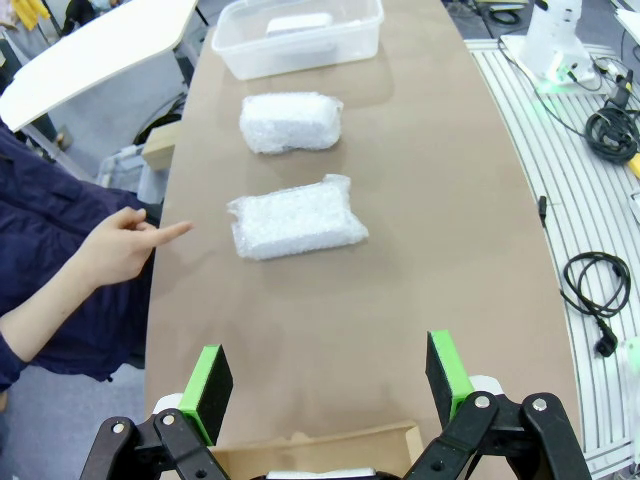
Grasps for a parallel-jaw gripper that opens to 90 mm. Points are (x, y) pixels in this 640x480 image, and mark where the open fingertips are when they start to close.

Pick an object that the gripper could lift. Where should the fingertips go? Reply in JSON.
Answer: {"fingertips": [[284, 431], [305, 450]]}

